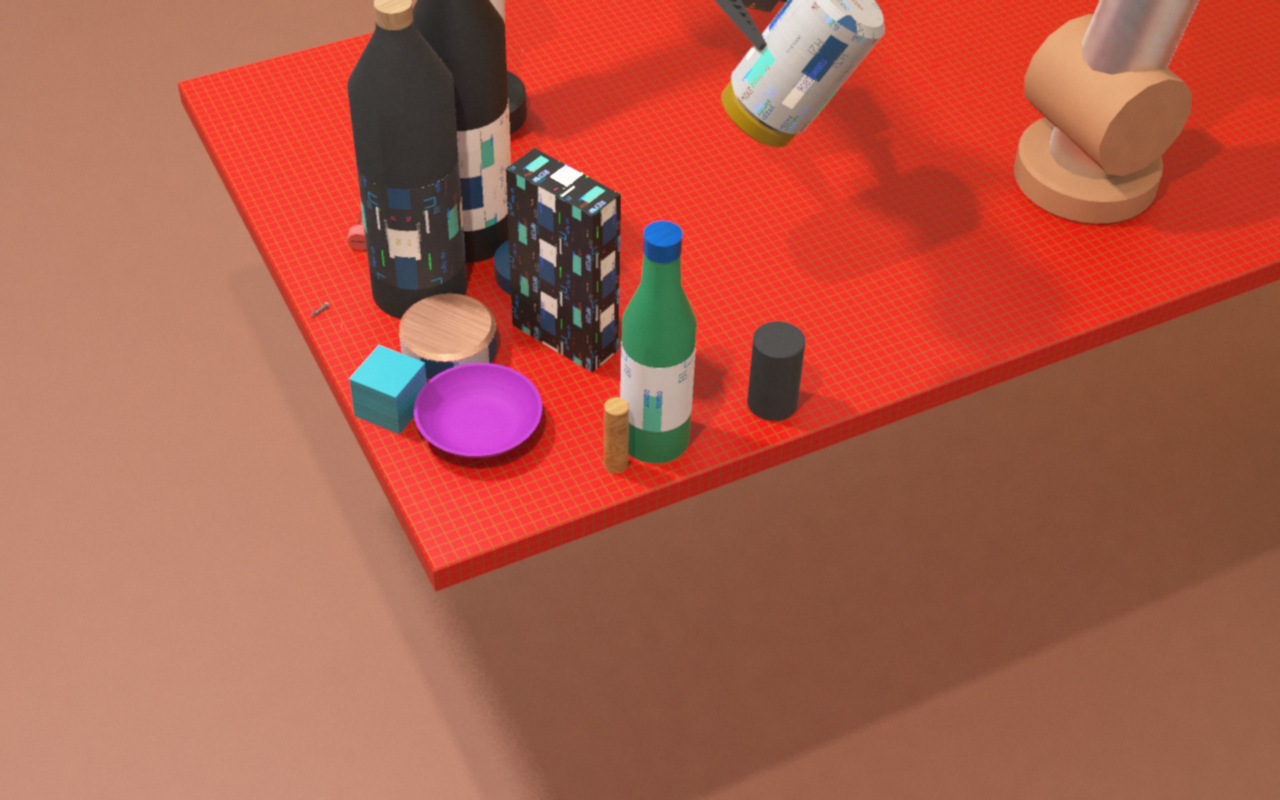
**Question:** Is the jar near (x=800, y=66) in excess of 3 feet from the lens? (Y/N)
**Answer:** Y.

**Question:** For the cylinder near (x=616, y=435) and pixel (x=1181, y=63), whose distance to the camera is larger? Answer in a sentence.
**Answer:** Between the cylinder near (x=616, y=435) and pixel (x=1181, y=63), the object deeper in the scene is pixel (x=1181, y=63).

**Question:** Identify the one closer to the camera: pixel (x=742, y=667) or the bottle near (x=659, y=351). Answer in a sentence.
**Answer:** Of the two, pixel (x=742, y=667) and the bottle near (x=659, y=351), the one nearest the camera is the bottle near (x=659, y=351).

**Question:** Between pixel (x=1033, y=77) and pixel (x=601, y=545), what's closest to the camera? Answer in a sentence.
**Answer:** Between pixel (x=1033, y=77) and pixel (x=601, y=545), the one that comes first in depth is pixel (x=1033, y=77).

**Question:** From where this photo was taken, how far away is the block near (x=387, y=388)? Roughly is fine. Answer in a sentence.
**Answer:** The camera sees the block near (x=387, y=388) at a depth of 5 feet.

